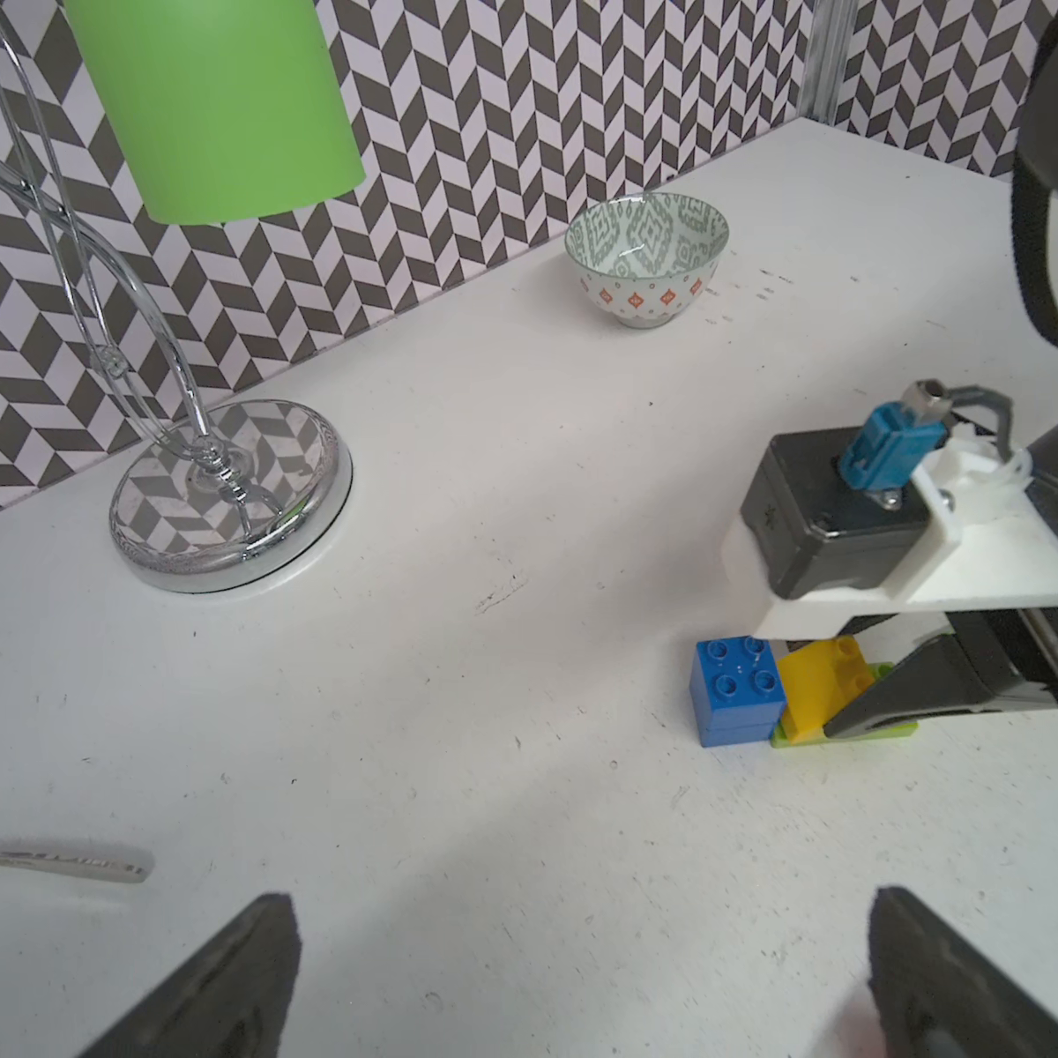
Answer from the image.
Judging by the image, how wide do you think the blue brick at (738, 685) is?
~0.036 meters
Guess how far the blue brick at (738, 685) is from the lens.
~0.245 meters
